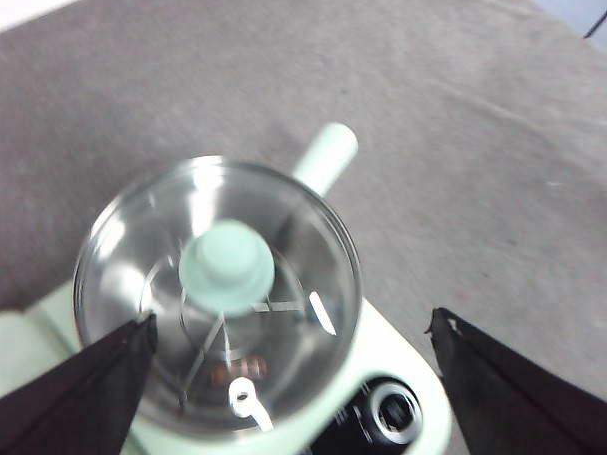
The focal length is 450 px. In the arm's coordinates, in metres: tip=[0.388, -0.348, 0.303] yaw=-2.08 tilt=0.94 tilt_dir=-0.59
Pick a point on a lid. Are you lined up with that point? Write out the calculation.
Lid: pixel (241, 260)
Going straight down, the gripper lands at: (269, 412)
Gap right in the image ≈ -0.018 m
Gap up in the image ≈ 0.061 m
Image right, in the arm's axes = (cos(yaw), sin(yaw)) = (cos(-2.08), sin(-2.08)) = (-0.487, -0.873)
Image up, in the arm's axes = (-sin(yaw), cos(yaw)) = (0.873, -0.487)
Move = gap right * image right + gap up * image up = -0.018 * (-0.487, -0.873) + 0.061 * (0.873, -0.487) = (0.062, -0.014) m
New position = tip + move = (0.388, -0.348) + (0.062, -0.014) = (0.450, -0.362) m
Length of the move = sqrt(0.062^2 + (-0.014)^2) = 0.064 m
Lined up (within 0.02 m)? 0.064 >= 0.02, so no
